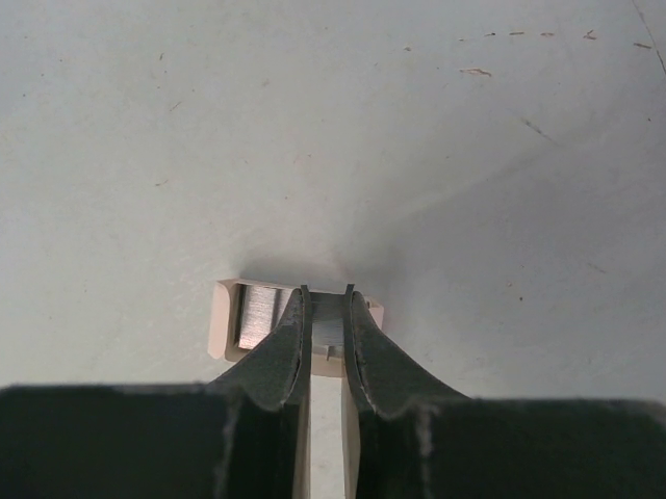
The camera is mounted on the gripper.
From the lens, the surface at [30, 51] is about 177 millimetres away.
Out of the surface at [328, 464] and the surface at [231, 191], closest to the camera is the surface at [328, 464].
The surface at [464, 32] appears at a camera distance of 166 millimetres.
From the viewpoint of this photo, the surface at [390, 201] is 176 millimetres away.
